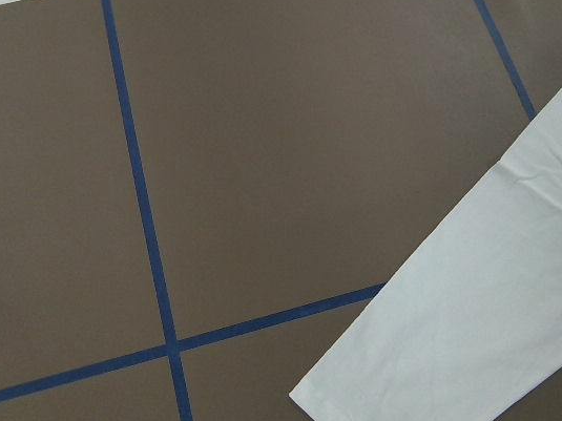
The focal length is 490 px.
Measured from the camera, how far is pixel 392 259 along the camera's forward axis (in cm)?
45.4

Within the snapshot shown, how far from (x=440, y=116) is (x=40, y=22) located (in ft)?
1.431

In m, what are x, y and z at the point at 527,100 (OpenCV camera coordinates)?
(0.258, -0.115, 0.503)

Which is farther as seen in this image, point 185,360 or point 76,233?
point 76,233

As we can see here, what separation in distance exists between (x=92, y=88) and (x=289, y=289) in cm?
28.7

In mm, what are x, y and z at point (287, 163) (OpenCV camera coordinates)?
(6, -47, 482)

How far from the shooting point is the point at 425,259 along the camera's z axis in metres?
0.453

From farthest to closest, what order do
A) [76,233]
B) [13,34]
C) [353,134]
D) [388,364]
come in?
[13,34], [353,134], [76,233], [388,364]

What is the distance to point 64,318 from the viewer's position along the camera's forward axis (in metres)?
0.438

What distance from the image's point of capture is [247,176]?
0.478m

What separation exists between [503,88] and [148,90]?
1.213ft

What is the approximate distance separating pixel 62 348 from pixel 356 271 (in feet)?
0.882

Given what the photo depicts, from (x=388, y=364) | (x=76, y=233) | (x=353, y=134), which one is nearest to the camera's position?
(x=388, y=364)

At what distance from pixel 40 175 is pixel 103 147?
0.065 meters

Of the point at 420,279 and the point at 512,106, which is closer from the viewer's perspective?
the point at 420,279

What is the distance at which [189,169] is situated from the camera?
0.480 m

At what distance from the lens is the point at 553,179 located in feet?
1.560

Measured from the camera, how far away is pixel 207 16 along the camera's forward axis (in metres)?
0.532

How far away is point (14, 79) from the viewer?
508 millimetres

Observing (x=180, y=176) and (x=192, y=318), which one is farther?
(x=180, y=176)

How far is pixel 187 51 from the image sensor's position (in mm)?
519

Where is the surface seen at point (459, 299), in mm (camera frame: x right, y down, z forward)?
(163, 82, 442)

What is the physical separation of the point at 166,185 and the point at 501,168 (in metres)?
0.330
